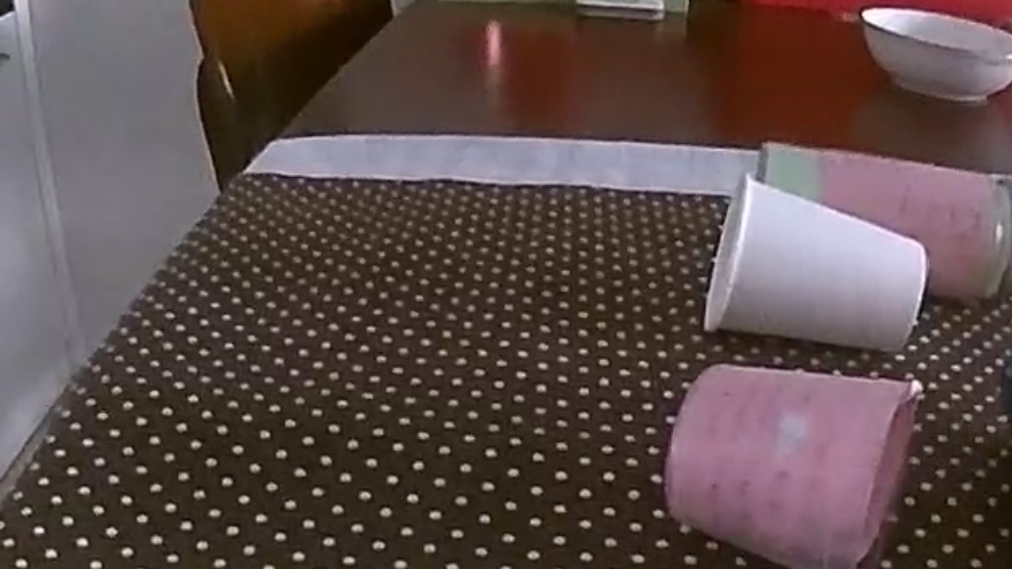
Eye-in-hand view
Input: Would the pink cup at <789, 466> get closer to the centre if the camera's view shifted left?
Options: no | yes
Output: no
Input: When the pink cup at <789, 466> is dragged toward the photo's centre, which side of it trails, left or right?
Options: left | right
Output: right
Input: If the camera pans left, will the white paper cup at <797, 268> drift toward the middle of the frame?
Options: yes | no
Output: no
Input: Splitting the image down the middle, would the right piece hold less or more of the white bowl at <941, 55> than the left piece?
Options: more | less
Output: more
